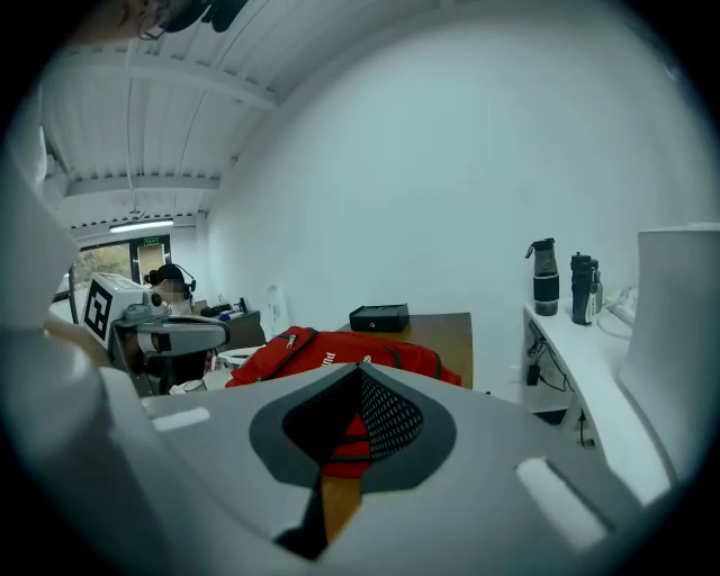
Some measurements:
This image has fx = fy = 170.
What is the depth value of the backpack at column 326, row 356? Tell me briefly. 333 mm or so.
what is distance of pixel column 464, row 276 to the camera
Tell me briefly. It's roughly 643 mm from the lens.
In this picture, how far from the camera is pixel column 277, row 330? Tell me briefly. Approximately 1336 mm.
